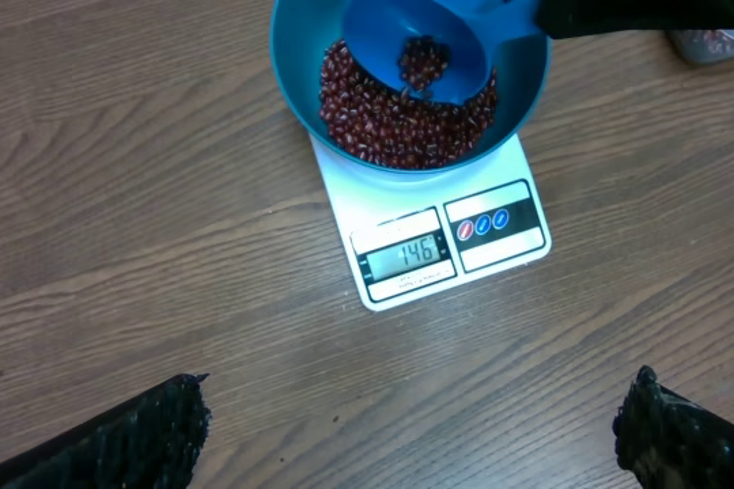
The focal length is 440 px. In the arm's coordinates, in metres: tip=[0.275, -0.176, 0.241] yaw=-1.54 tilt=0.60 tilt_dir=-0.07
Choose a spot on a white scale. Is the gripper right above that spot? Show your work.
White scale: pixel (442, 228)
Spot straight below the gripper: (396, 335)
Offset right in the picture ≈ 0.033 m
Offset up in the picture ≈ 0.081 m
Picture right, in the arm's axes = (cos(yaw), sin(yaw)) = (cos(-1.54), sin(-1.54)) = (0.031, -1.000)
Picture up, in the arm's axes = (-sin(yaw), cos(yaw)) = (1.000, 0.031)
Move = offset right × picture right + offset up × picture up = 0.033 × (0.031, -1.000) + 0.081 × (1.000, 0.031) = (0.082, -0.030) m
Goal = tip + move = (0.275, -0.176) + (0.082, -0.030) = (0.357, -0.206) m
Distance to move = √(0.082² + (-0.030)²) = 0.087 m
Lined up (within 0.02 m)? 0.087 ≥ 0.02, so no
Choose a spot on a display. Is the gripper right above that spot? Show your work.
Display: pixel (412, 253)
Spot straight below the gripper: (396, 335)
Offset right in the picture ≈ 0.011 m
Offset up in the picture ≈ 0.062 m
Picture right, in the arm's axes = (cos(yaw), sin(yaw)) = (cos(-1.54), sin(-1.54)) = (0.031, -1.000)
Picture up, in the arm's axes = (-sin(yaw), cos(yaw)) = (1.000, 0.031)
Move = offset right × picture right + offset up × picture up = 0.011 × (0.031, -1.000) + 0.062 × (1.000, 0.031) = (0.062, -0.009) m
Goal = tip + move = (0.275, -0.176) + (0.062, -0.009) = (0.337, -0.185) m
Distance to move = √(0.062² + (-0.009)²) = 0.063 m
Lined up (within 0.02 m)? 0.063 ≥ 0.02, so no
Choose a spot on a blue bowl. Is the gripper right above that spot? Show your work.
Blue bowl: pixel (306, 19)
Spot straight below the gripper: (396, 335)
Offset right in the picture ≈ -0.065 m
Offset up in the picture ≈ 0.207 m
Picture right, in the arm's axes = (cos(yaw), sin(yaw)) = (cos(-1.54), sin(-1.54)) = (0.031, -1.000)
Picture up, in the arm's axes = (-sin(yaw), cos(yaw)) = (1.000, 0.031)
Move = offset right × picture right + offset up × picture up = -0.065 × (0.031, -1.000) + 0.207 × (1.000, 0.031) = (0.205, 0.071) m
Goal = tip + move = (0.275, -0.176) + (0.205, 0.071) = (0.480, -0.105) m
Distance to move = √(0.205² + 0.071²) = 0.217 m
Lined up (within 0.02 m)? 0.217 ≥ 0.02, so no
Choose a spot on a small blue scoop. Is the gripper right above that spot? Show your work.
Small blue scoop: pixel (390, 25)
Spot straight below the gripper: (396, 335)
Offset right in the picture ≈ -0.009 m
Offset up in the picture ≈ 0.201 m
Picture right, in the arm's axes = (cos(yaw), sin(yaw)) = (cos(-1.54), sin(-1.54)) = (0.031, -1.000)
Picture up, in the arm's axes = (-sin(yaw), cos(yaw)) = (1.000, 0.031)
Move = offset right × picture right + offset up × picture up = -0.009 × (0.031, -1.000) + 0.201 × (1.000, 0.031) = (0.201, 0.015) m
Goal = tip + move = (0.275, -0.176) + (0.201, 0.015) = (0.476, -0.161) m
Distance to move = √(0.201² + 0.015²) = 0.202 m
Lined up (within 0.02 m)? 0.202 ≥ 0.02, so no
